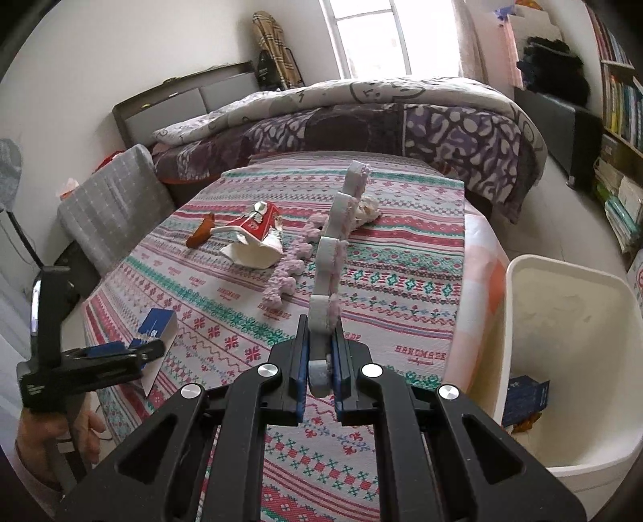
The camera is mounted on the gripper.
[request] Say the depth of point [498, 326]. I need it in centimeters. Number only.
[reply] 17.8
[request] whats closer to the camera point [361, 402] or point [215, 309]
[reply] point [361, 402]
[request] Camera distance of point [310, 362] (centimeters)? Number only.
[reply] 9.0
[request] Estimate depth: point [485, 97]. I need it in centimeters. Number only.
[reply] 38.9
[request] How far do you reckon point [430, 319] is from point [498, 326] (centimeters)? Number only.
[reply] 7.2
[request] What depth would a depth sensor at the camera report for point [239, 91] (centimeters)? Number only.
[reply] 186.8
